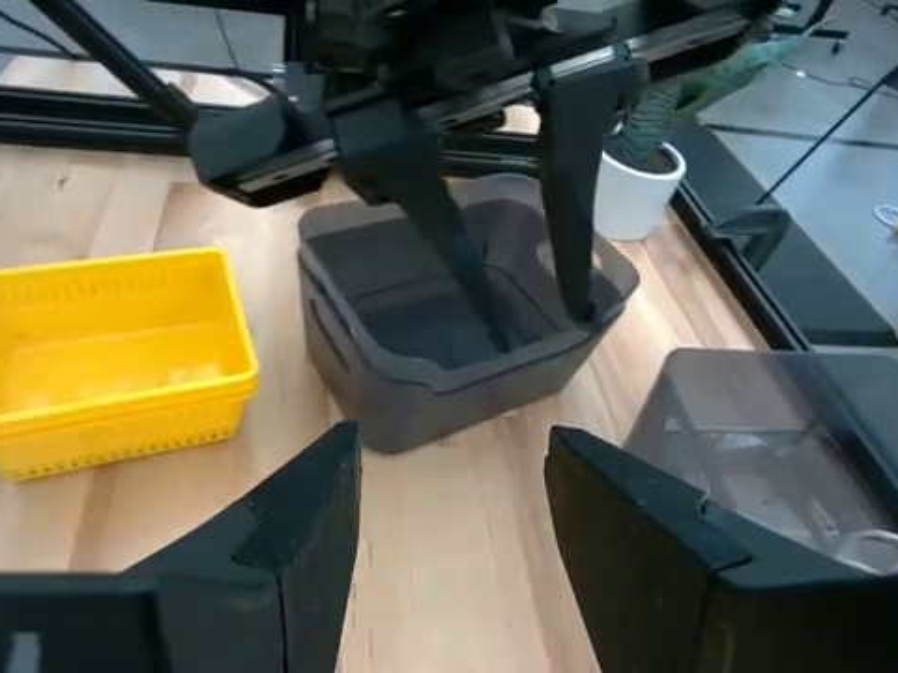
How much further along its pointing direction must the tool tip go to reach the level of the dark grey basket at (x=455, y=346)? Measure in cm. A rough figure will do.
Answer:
Approx. 34 centimeters.
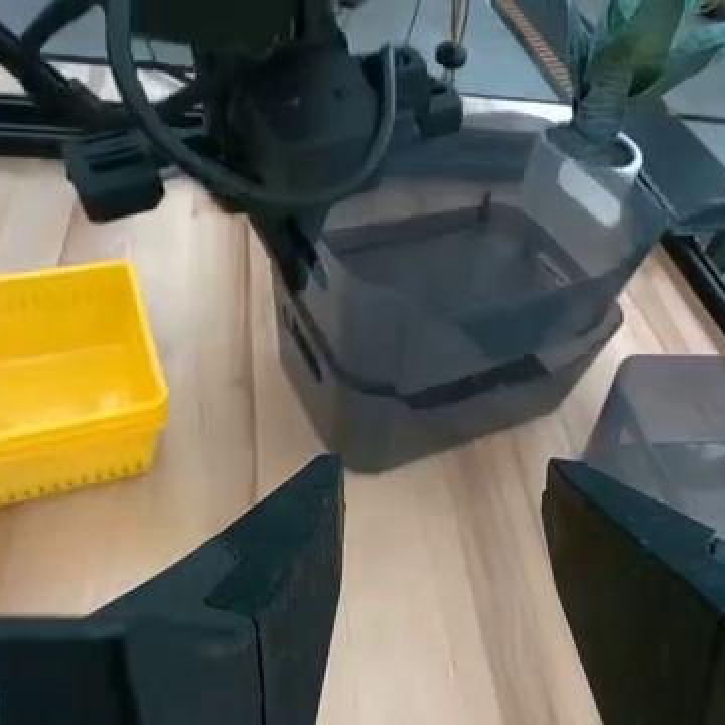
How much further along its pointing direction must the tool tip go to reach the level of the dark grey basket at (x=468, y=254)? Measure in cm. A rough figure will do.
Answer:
Approx. 37 centimeters.
